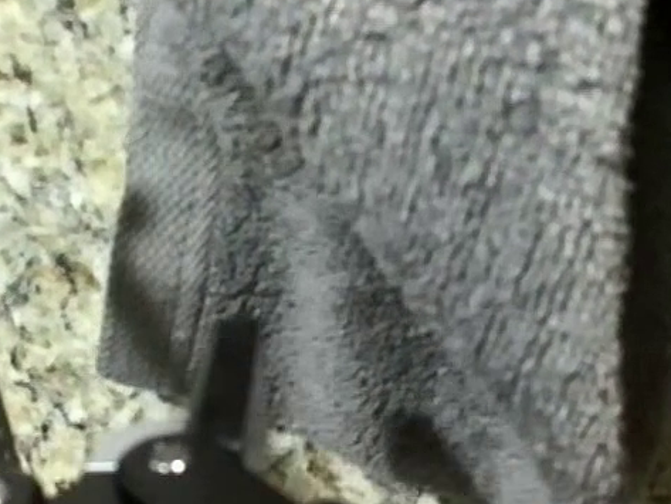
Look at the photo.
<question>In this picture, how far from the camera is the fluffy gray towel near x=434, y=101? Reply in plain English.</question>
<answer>The distance from the camera to the fluffy gray towel near x=434, y=101 is 13.0 cm.</answer>
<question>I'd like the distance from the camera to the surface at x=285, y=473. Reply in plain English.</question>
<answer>The camera sees the surface at x=285, y=473 at a depth of 25.5 cm.</answer>
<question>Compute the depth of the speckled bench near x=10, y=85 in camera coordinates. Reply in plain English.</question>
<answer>The range from the camera to the speckled bench near x=10, y=85 is 24.9 cm.</answer>
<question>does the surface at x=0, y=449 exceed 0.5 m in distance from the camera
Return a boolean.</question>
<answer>true</answer>
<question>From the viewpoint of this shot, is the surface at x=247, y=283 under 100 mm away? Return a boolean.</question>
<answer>false</answer>
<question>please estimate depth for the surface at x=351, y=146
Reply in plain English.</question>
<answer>The distance between the lens and the surface at x=351, y=146 is 13.7 cm.</answer>
